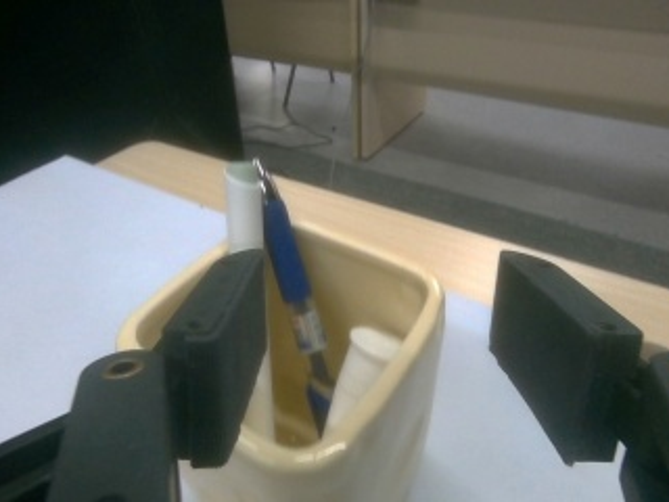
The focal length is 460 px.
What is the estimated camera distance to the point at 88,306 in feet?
0.995

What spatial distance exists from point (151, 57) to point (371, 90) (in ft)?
2.485

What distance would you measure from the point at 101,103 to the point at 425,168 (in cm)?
110.5

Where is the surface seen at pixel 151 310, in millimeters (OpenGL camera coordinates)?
(-57, -19, -143)

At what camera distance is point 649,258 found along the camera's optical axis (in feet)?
4.270

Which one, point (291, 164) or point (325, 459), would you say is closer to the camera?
point (325, 459)

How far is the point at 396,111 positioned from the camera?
1.876 m

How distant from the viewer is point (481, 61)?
1.347 meters

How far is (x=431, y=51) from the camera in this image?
4.604 ft

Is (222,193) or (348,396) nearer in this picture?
(348,396)

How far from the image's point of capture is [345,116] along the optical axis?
211.2 centimetres

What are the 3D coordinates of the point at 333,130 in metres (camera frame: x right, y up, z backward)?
(-0.004, 0.531, -2.007)

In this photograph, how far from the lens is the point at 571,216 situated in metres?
1.466

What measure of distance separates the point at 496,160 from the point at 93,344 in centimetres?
173.1

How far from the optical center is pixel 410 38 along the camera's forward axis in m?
1.410

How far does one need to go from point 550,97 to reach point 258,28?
1.056m

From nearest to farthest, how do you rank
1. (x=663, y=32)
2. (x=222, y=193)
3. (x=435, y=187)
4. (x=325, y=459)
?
(x=325, y=459)
(x=222, y=193)
(x=663, y=32)
(x=435, y=187)
